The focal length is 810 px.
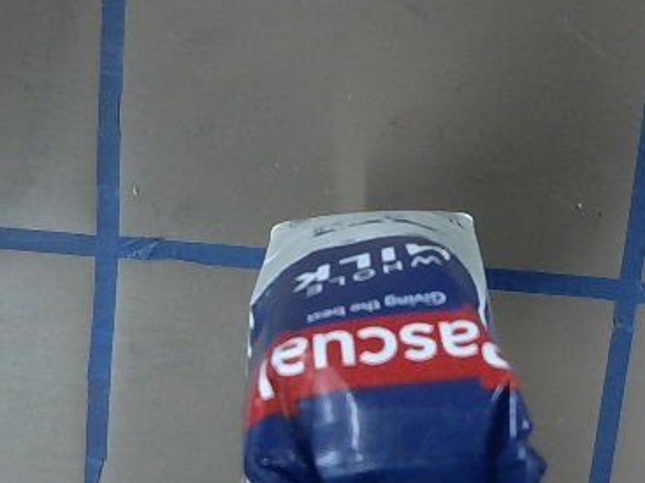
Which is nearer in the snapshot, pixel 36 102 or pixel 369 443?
pixel 369 443

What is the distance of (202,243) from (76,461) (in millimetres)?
123

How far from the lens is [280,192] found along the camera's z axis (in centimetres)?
36.5

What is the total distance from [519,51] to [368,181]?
87mm

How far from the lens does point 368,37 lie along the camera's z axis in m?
0.352

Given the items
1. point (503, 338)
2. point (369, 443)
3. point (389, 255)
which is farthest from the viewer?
point (503, 338)

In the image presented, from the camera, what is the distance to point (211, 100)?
1.178ft

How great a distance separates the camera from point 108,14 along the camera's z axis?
35.4 cm

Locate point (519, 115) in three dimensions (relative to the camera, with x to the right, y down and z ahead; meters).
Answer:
(0.087, -0.056, 0.356)

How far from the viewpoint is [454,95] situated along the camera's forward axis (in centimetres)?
35.6

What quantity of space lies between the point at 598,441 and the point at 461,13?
0.683ft

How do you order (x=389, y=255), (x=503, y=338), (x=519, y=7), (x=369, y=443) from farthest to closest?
(x=503, y=338) → (x=519, y=7) → (x=389, y=255) → (x=369, y=443)

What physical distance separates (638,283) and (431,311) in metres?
0.247

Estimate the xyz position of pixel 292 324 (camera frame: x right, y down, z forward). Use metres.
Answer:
(-0.006, 0.016, 0.161)

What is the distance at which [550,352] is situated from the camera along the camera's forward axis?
0.374m

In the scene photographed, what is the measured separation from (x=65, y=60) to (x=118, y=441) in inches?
6.97

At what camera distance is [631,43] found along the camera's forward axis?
34.9cm

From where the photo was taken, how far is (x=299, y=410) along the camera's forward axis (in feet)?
0.472

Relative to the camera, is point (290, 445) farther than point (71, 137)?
No

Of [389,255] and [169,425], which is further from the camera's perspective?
[169,425]

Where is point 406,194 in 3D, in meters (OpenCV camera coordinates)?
(0.038, -0.021, 0.362)

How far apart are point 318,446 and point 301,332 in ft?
0.078

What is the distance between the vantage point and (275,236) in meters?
0.257
